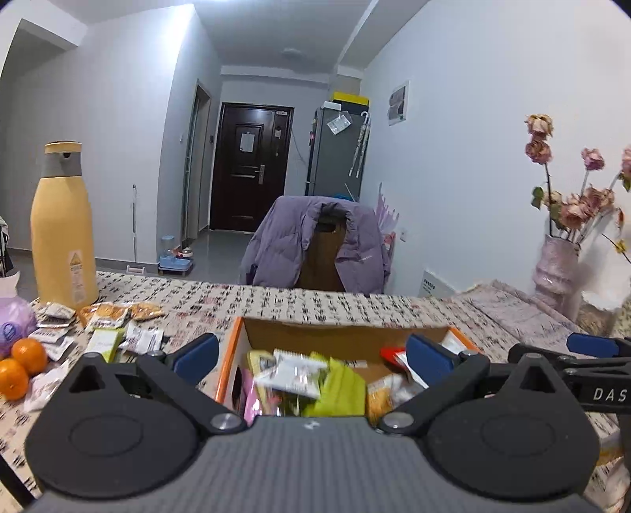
Question: With the white packet at pixel column 294, row 373 as zero, what's the depth of the open cardboard box at pixel column 339, row 336? [meters]
Answer: Around 0.147m deeper.

Question: With pixel column 274, row 324 as zero, what's the depth of pixel column 242, row 74? [meters]
Answer: Around 3.380m deeper.

Question: With the tall yellow bottle at pixel column 63, row 233 as zero, what's the depth of the purple jacket at pixel column 363, row 247? [meters]
Answer: Around 0.869m deeper.

Question: With pixel column 84, row 150 as zero, what's the depth of pixel column 259, row 99? [meters]
Answer: Around 2.061m deeper.

Question: With pixel column 482, row 143 as zero, what's the depth of pixel column 107, row 116? [meters]
Answer: Around 0.896m deeper.

